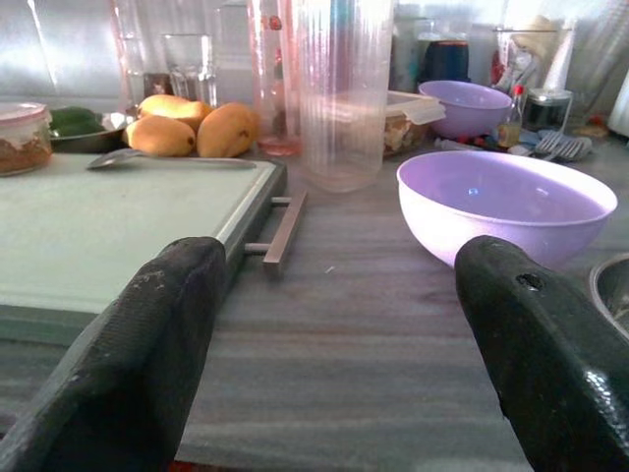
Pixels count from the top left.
Distance from the bowl at (x=506, y=202) to the point at (x=351, y=158) (inches)? Digits only.
Answer:
6.2
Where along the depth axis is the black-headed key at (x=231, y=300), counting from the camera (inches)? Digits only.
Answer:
Can't see any black-headed key.
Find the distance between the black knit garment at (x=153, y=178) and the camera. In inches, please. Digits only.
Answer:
Not in the image.
